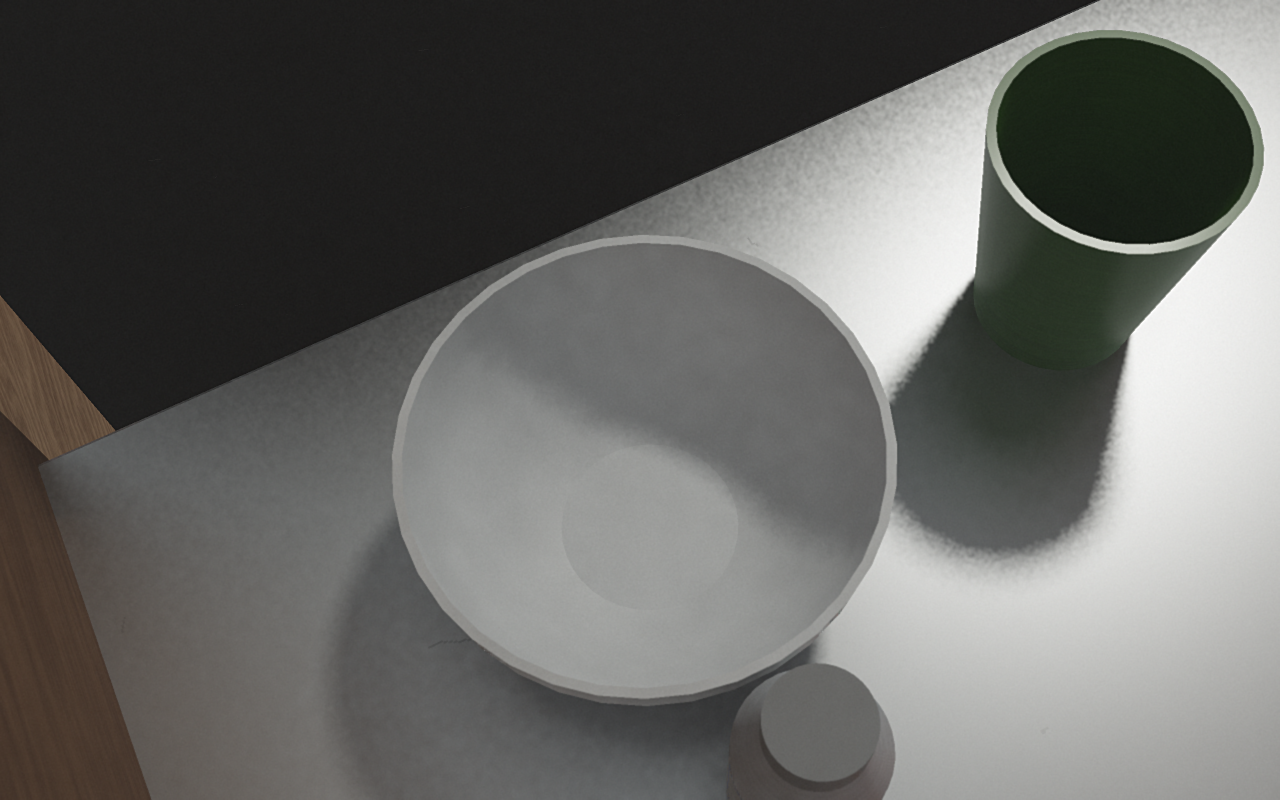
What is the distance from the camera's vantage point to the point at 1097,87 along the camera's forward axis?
0.48 metres

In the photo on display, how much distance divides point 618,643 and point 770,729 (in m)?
0.11

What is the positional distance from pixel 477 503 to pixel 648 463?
6.2 cm

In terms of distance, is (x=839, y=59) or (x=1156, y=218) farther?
(x=839, y=59)

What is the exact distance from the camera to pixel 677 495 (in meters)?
0.50

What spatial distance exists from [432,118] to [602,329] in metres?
0.27

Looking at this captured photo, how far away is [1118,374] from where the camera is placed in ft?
1.70

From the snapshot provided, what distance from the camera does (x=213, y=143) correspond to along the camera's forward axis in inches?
26.41

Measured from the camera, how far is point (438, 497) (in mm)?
467

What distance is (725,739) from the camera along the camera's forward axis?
0.47 metres

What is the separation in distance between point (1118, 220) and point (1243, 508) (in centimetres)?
10.9

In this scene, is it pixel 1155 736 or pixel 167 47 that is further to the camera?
pixel 167 47

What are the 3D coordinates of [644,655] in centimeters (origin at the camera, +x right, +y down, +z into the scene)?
(0.1, 8.1, 46.8)

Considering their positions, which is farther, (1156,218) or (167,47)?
(167,47)

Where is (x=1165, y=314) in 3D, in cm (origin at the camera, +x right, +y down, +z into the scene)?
(18.9, -3.1, 52.8)

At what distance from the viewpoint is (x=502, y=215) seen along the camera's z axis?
32.50 inches

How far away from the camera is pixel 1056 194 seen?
52.3 cm
